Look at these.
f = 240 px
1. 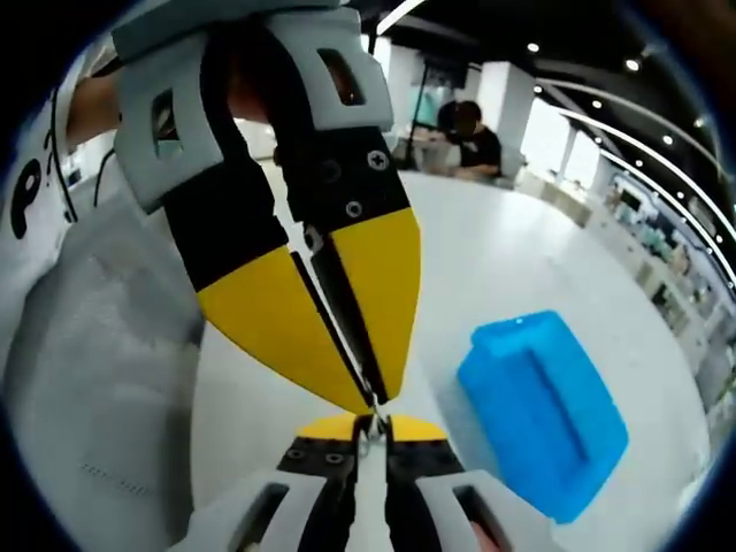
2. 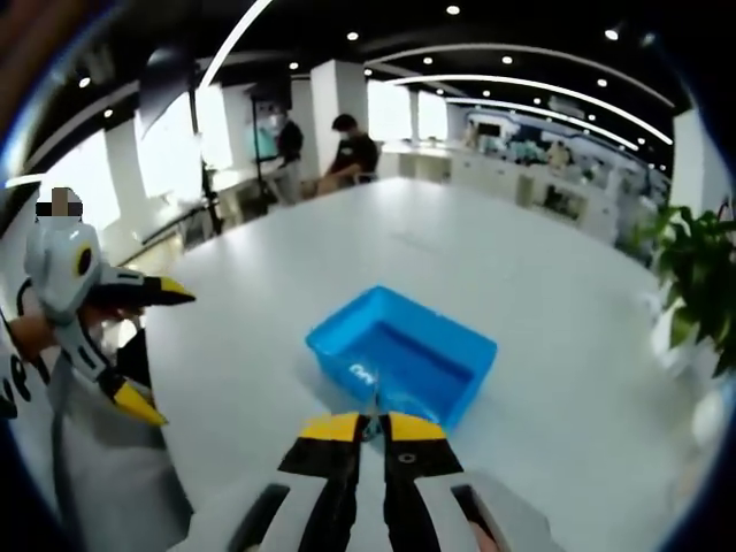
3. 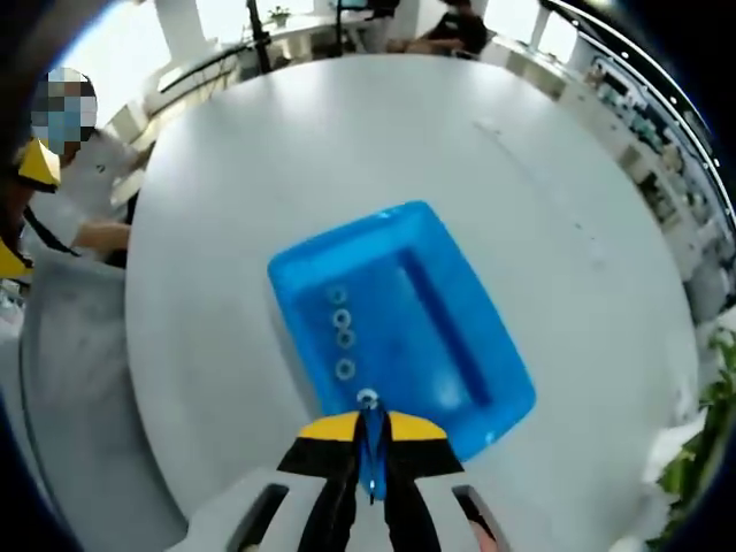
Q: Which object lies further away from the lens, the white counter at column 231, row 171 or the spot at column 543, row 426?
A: the white counter at column 231, row 171
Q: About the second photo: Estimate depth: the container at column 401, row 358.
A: 28.3 cm
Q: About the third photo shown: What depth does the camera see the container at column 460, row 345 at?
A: 18.3 cm
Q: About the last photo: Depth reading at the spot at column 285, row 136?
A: 27.4 cm
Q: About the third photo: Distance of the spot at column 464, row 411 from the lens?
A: 16.9 cm
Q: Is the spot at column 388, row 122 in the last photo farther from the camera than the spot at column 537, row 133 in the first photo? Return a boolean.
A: false
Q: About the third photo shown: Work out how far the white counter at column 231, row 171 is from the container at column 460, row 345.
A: 33.0 cm
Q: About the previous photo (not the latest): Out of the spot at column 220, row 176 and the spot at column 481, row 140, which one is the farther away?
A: the spot at column 481, row 140
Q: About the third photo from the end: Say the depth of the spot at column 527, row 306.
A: 28.4 cm
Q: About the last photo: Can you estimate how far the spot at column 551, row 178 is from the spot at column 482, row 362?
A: 32.2 cm
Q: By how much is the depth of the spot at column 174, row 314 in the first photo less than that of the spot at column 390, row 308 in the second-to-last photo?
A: 12.5 cm
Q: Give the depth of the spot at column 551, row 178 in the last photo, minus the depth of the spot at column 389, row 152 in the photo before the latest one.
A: -242.0 cm
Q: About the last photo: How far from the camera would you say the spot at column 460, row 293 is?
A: 16.8 cm
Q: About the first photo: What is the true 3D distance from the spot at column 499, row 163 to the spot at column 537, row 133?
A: 307.4 cm
